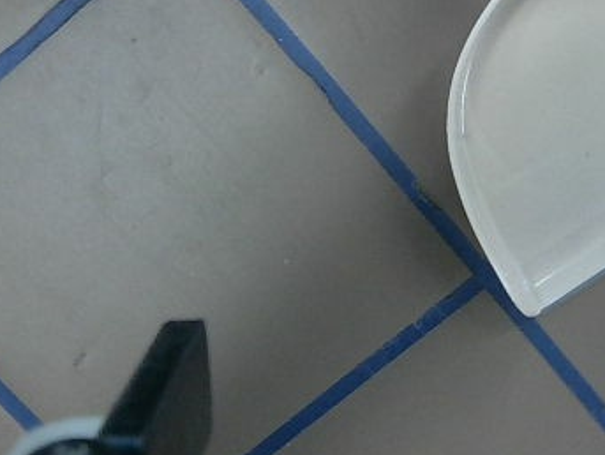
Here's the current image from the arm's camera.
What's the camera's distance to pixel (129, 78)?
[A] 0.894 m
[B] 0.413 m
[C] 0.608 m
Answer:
B
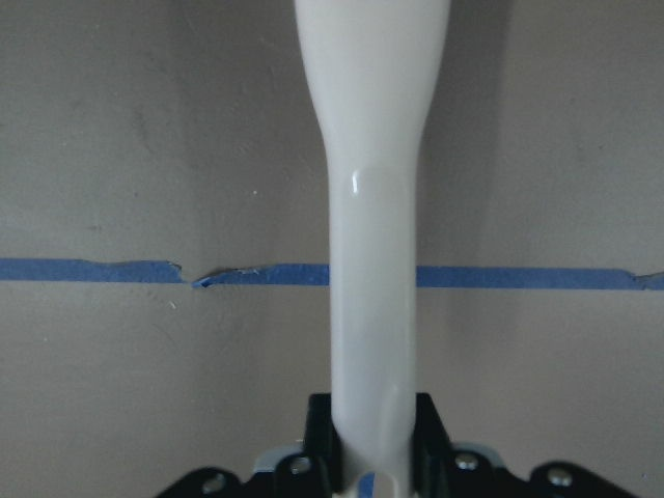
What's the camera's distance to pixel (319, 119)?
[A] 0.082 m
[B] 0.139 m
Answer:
B
